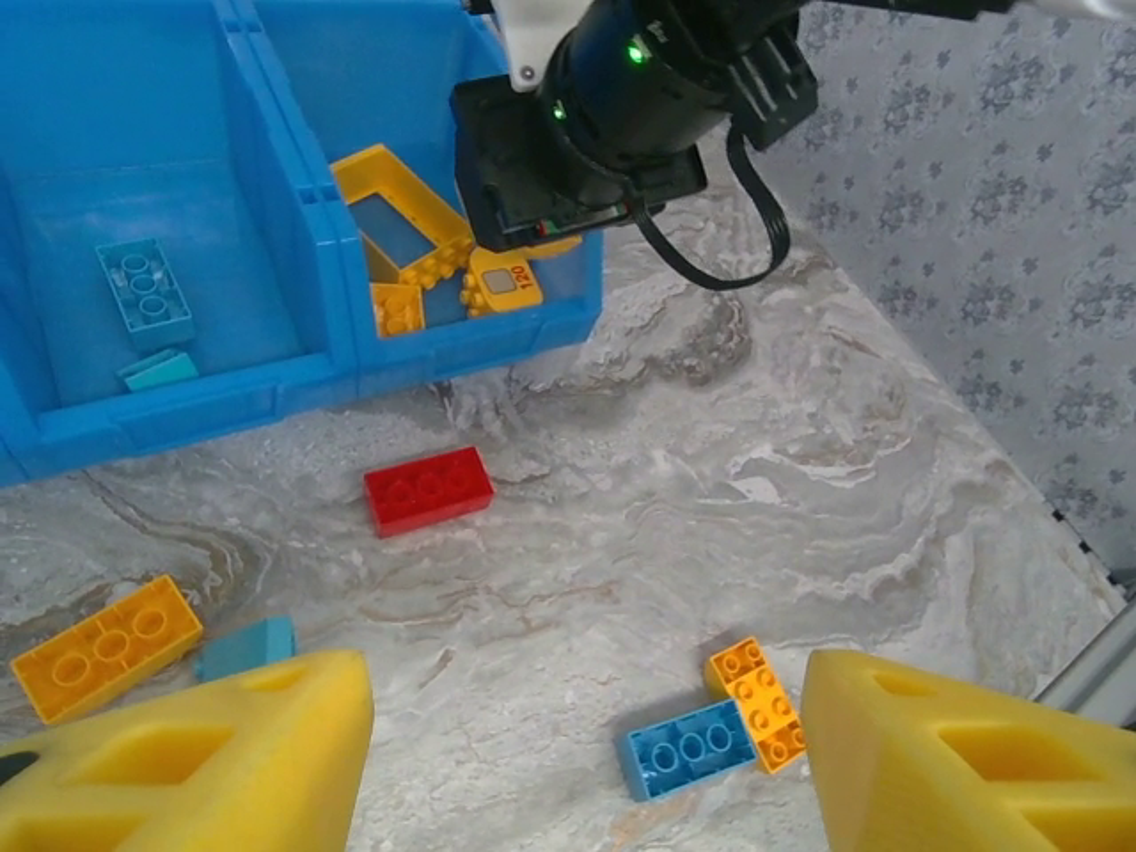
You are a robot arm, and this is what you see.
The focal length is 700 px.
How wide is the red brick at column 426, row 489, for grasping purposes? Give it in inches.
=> 1.4 inches
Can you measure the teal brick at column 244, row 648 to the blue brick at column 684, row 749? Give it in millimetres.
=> 216 millimetres
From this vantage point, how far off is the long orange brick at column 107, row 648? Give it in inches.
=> 11.6 inches
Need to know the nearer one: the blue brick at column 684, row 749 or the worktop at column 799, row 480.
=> the blue brick
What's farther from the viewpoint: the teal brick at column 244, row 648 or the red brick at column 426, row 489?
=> the red brick
